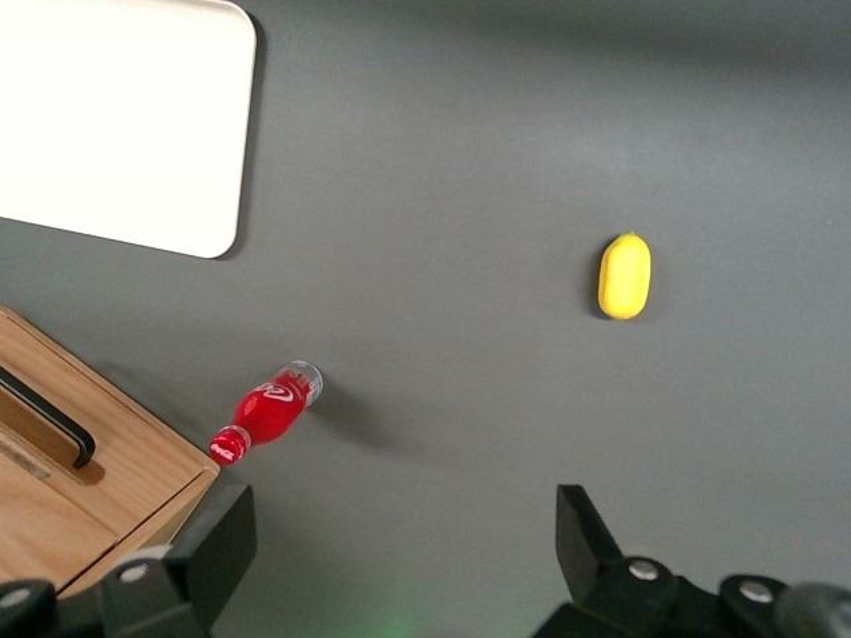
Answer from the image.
In the picture, is moving to the cap at (229, 445) from the centre a move away from or towards the right edge? -> away from
To find the cap at (229, 445) in a copy of this photo rotated 180 degrees, should you look on the right or left? -> right
